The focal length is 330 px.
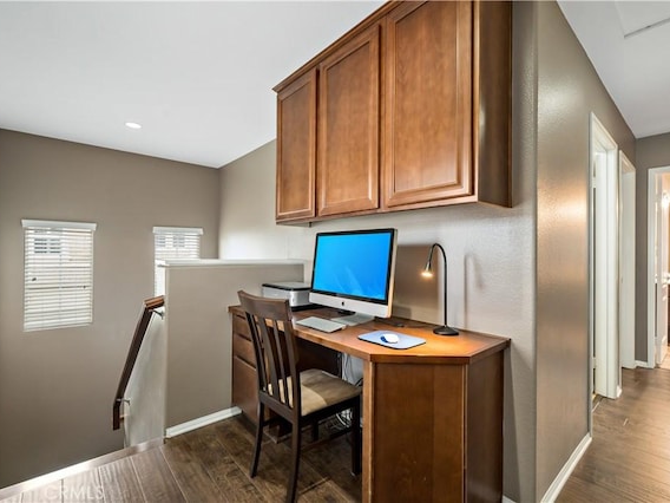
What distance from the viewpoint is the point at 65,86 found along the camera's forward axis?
103 inches

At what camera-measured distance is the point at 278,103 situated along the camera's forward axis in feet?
8.55

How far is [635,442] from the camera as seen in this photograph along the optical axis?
2.07 m

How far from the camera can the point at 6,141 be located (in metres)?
3.44

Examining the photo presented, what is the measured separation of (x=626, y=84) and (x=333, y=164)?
2.29 meters

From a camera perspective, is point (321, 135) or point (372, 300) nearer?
point (372, 300)

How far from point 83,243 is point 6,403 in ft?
5.57

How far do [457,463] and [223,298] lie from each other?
1818mm

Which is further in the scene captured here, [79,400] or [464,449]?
[79,400]

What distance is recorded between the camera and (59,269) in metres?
3.74

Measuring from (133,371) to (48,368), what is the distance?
1.02 m

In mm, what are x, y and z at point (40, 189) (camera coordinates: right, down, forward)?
(-3131, -660, 3621)

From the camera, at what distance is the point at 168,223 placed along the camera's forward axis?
4469mm

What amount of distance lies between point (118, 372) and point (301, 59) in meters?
3.94

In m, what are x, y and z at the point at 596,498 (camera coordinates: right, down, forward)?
(1.27, 1.20, 1.60)

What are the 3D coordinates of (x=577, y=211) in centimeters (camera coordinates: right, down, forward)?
(140, -23, 190)

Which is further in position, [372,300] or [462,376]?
[372,300]

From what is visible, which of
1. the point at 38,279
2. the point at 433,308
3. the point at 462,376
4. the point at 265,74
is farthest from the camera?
the point at 38,279

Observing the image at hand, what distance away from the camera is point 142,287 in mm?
4187

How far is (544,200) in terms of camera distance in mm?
1567

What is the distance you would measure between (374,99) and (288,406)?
5.43ft

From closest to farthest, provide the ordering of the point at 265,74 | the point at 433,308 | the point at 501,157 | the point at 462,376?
the point at 462,376 → the point at 501,157 → the point at 433,308 → the point at 265,74

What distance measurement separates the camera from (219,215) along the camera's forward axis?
16.1 ft
